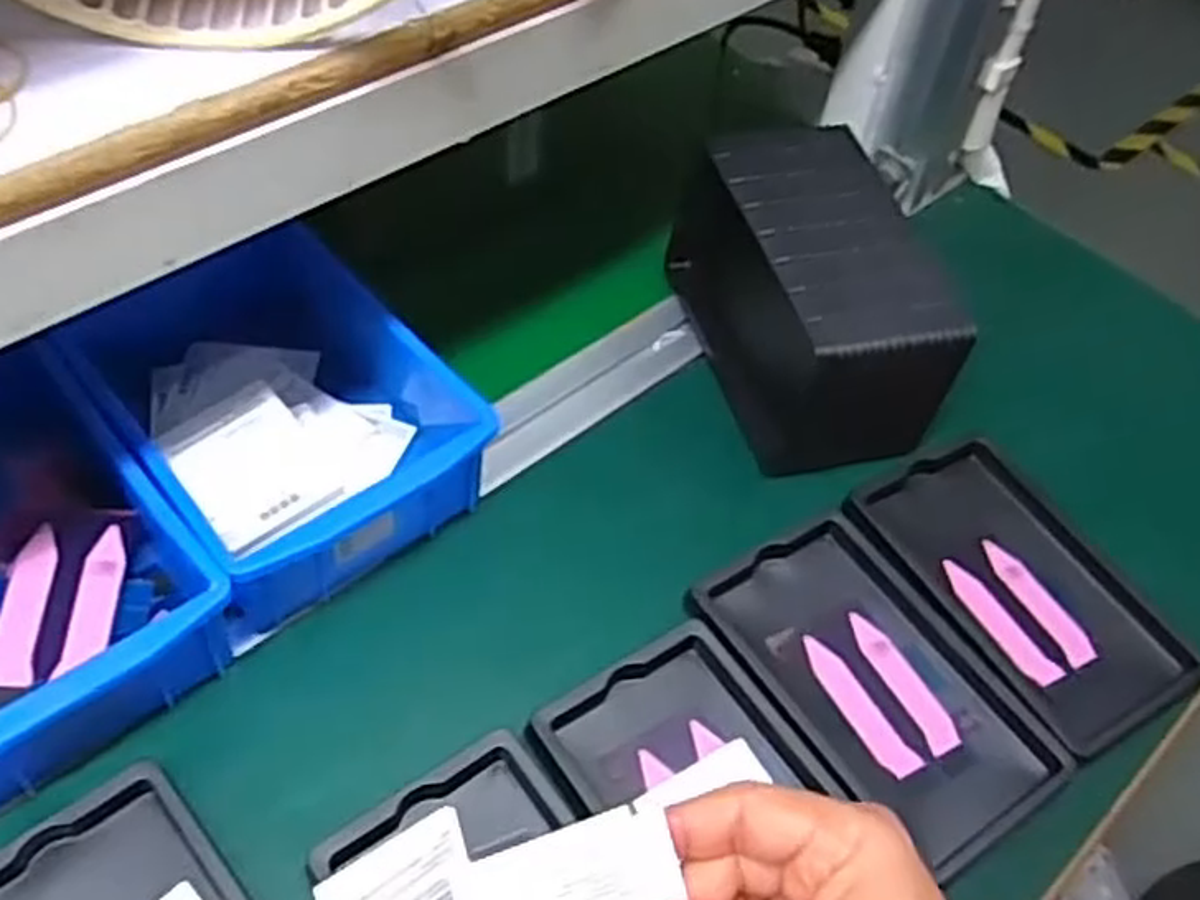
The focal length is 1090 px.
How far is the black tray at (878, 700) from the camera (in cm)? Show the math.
Opposite edges: (751, 555), (1011, 829)
Real span ≈ 16.9 cm
Apparent span = sqrt((1011 - 751)^2 + (829 - 555)^2) = 378 px
Distance from the camera = focal length * real span / apparent span = 1090 * 16.9 / 378 = 48.7 cm
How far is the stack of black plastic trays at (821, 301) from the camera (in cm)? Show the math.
Opposite edges: (738, 134), (894, 456)
Real span ≈ 18.9 cm
Apparent span = sqrt((894 - 738)^2 + (456 - 134)^2) = 358 px
Distance from the camera = focal length * real span / apparent span = 1090 * 18.9 / 358 = 57.5 cm
